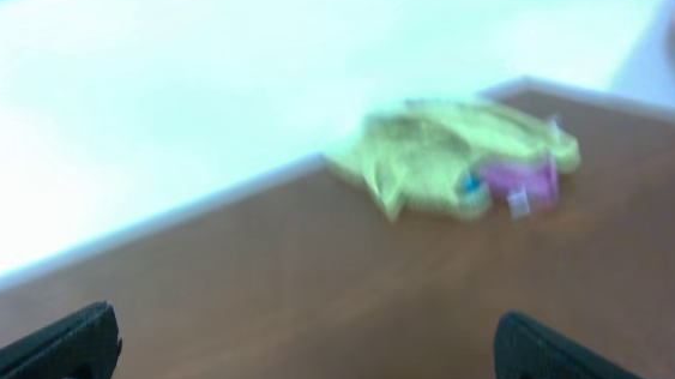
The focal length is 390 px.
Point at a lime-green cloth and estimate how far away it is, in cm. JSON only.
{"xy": [422, 143], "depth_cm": 50.5}
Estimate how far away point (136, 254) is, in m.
0.587
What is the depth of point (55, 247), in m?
0.652
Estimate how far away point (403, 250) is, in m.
0.423
